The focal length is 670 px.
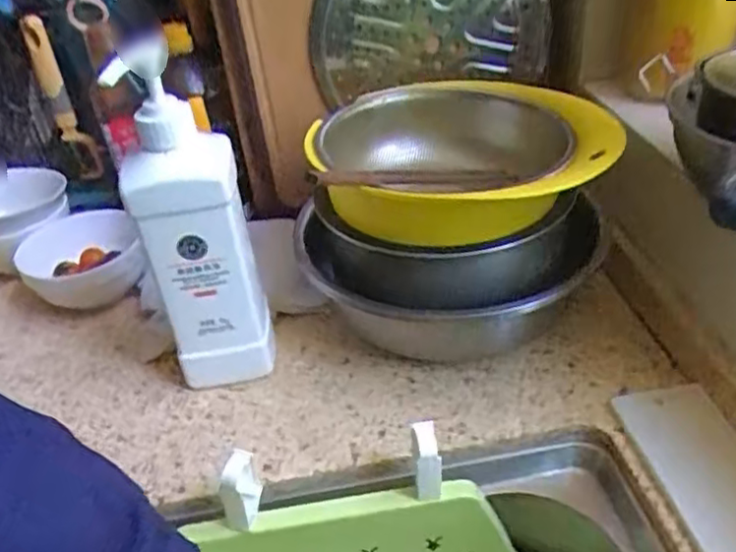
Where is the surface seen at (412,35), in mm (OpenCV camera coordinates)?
(46, -246, 681)

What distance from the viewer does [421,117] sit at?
61.8cm

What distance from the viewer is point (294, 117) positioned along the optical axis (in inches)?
27.05

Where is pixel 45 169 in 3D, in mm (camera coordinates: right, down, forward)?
(-371, -122, 775)

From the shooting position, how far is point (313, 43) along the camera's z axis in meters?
0.682

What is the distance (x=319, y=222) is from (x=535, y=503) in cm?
29.3

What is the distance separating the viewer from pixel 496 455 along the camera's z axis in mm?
532

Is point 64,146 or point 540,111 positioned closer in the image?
point 540,111

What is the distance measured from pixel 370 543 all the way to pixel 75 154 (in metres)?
0.567

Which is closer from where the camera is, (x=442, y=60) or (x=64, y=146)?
(x=442, y=60)

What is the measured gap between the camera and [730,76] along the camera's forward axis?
1.628 ft

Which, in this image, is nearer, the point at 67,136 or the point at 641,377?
the point at 641,377

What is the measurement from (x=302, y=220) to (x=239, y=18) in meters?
0.226

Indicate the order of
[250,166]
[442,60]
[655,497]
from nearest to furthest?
[655,497] → [442,60] → [250,166]

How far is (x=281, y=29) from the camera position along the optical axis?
2.247 feet

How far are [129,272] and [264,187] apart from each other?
16.8 centimetres

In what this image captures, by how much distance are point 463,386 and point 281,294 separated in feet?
0.720

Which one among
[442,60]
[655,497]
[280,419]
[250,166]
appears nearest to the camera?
[655,497]

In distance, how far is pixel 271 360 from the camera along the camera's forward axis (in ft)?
1.940

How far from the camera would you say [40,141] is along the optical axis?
0.790 m

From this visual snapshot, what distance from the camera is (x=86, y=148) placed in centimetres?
78.3

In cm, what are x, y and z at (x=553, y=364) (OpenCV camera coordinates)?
(16.7, 8.0, 59.5)

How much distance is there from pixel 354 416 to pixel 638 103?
1.231 ft
